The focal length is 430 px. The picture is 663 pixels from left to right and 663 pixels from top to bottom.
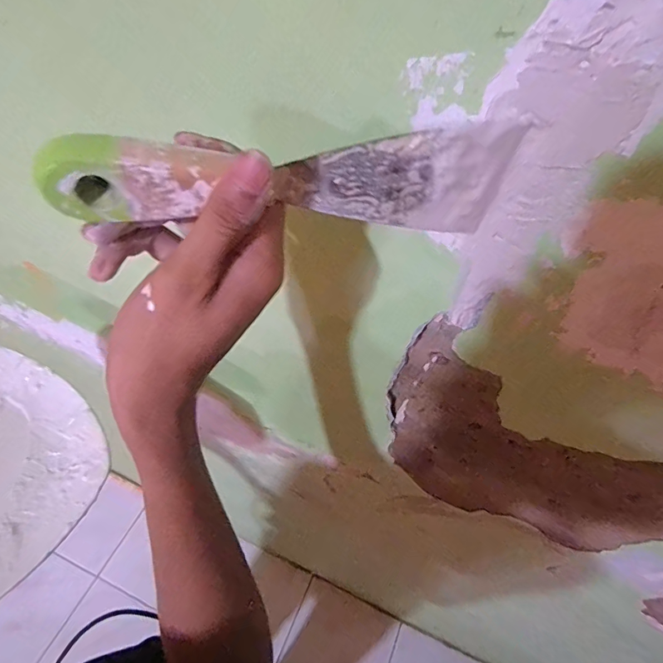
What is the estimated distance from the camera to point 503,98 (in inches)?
7.45

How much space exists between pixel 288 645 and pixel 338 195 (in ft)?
4.688

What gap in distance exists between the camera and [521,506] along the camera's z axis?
0.457 m

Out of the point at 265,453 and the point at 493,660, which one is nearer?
the point at 265,453

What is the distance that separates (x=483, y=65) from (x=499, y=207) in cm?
6.8

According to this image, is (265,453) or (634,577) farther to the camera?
(265,453)

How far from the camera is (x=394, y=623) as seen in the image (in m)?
1.235

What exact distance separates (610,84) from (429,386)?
0.259 meters

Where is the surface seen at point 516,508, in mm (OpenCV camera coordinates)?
(204, 195, 462)

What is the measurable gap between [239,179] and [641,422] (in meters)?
0.309

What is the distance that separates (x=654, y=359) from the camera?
0.258m

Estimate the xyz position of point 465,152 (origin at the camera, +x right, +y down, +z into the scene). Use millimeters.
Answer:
(62, -82, 199)

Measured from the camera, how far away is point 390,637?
1224mm

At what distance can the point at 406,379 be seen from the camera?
0.388 metres

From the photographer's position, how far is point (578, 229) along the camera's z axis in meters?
0.221

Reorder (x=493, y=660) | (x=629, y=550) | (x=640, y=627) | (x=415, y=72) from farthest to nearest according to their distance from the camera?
(x=493, y=660) > (x=640, y=627) > (x=629, y=550) > (x=415, y=72)

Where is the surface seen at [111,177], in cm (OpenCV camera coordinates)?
(-8.4, -5.9, 16.6)

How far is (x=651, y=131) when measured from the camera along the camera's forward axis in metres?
0.180

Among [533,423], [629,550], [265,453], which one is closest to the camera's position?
[533,423]

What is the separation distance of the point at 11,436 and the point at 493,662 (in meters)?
1.401

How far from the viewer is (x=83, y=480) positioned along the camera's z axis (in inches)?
14.43

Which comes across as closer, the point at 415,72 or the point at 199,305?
the point at 199,305

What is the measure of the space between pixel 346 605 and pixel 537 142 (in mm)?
1396
